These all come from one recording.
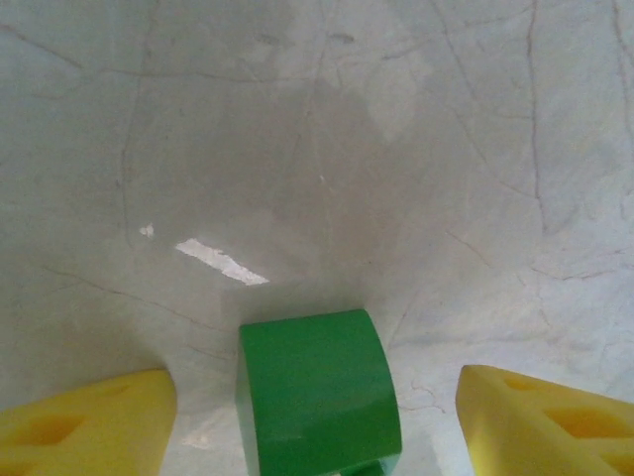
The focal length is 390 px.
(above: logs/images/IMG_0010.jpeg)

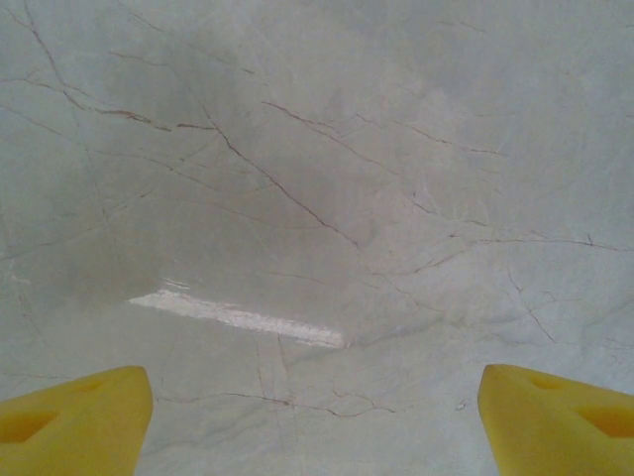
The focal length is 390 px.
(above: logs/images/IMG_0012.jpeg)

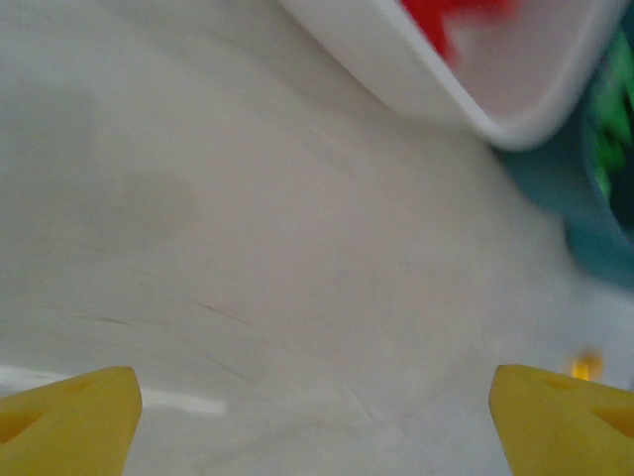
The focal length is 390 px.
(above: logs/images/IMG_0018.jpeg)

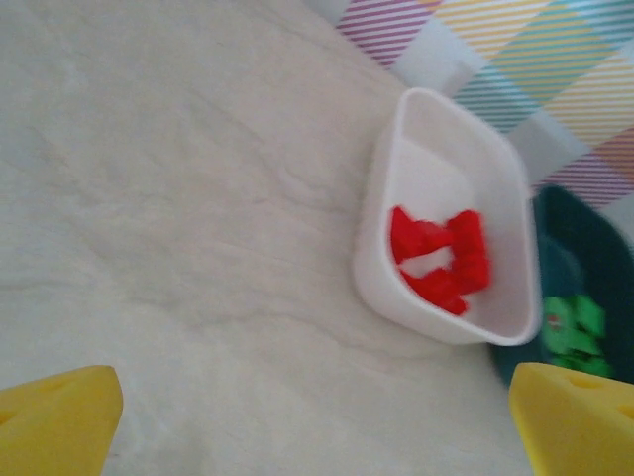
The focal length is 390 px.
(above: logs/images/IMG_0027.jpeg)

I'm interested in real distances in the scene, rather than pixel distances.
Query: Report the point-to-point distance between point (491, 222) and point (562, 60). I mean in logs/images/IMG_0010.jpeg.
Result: Around 36 mm.
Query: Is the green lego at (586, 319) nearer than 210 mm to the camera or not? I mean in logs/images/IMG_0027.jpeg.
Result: No.
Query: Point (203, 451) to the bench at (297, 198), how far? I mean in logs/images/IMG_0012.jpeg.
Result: Around 101 mm.
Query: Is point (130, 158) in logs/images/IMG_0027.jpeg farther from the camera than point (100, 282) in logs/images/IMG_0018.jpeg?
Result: Yes.
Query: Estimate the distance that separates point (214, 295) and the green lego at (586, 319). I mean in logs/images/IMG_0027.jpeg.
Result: Around 379 mm.
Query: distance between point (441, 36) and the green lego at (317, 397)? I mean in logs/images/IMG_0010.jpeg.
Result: Around 71 mm.
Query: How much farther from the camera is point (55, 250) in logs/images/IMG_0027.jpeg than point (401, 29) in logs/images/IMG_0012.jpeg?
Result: 135 mm.
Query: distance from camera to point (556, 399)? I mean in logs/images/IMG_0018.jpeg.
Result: Around 71 mm.
